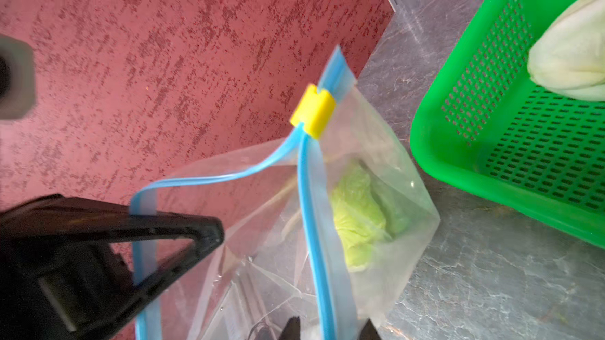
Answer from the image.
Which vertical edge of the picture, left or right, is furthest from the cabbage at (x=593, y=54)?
left
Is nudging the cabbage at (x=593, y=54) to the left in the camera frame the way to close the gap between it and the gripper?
yes
